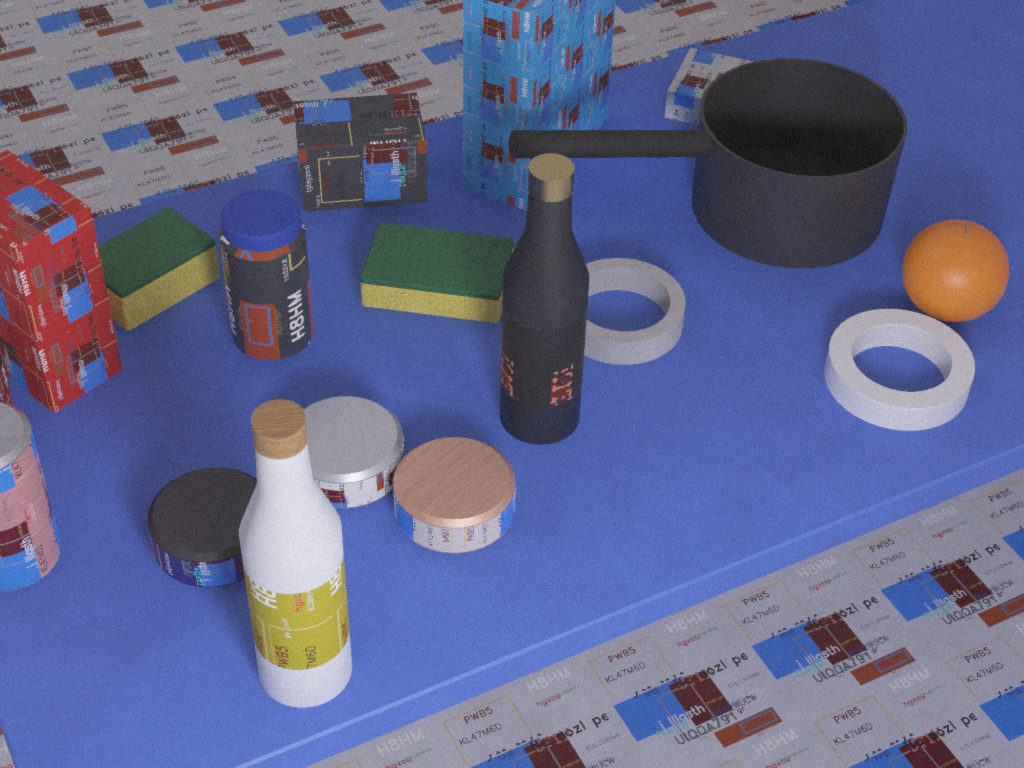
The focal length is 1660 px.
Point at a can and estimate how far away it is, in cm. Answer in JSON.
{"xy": [201, 526], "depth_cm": 111.1}
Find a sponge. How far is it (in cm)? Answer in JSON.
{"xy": [436, 272], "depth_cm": 130.9}
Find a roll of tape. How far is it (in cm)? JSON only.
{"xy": [638, 340], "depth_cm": 126.8}
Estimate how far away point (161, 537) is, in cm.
110.3
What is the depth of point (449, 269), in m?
1.312
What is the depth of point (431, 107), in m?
2.570
